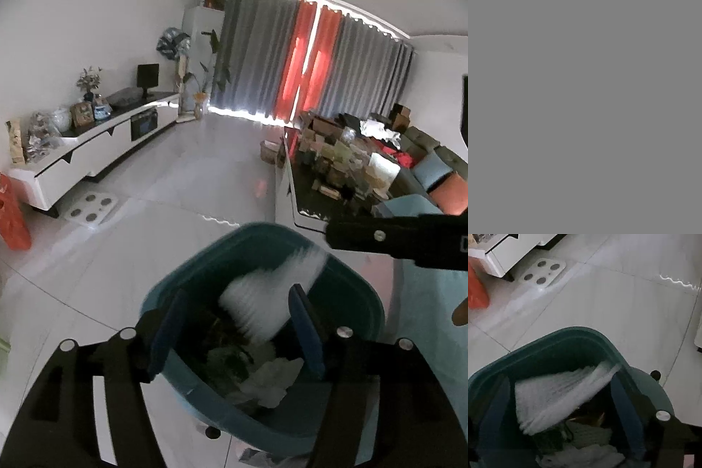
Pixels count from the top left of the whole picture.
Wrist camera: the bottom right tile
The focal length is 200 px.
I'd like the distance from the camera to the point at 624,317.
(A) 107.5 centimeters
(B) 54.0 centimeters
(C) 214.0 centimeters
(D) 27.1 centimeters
(A)
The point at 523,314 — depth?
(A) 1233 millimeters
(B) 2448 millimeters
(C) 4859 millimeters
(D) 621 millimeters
(A)
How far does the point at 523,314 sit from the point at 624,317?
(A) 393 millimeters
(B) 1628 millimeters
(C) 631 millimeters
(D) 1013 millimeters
(C)
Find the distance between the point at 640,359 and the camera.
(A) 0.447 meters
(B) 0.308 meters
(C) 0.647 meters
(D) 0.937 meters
(D)
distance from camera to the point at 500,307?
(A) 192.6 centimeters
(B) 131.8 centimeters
(B)
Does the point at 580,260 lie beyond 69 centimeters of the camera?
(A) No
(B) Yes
(B)
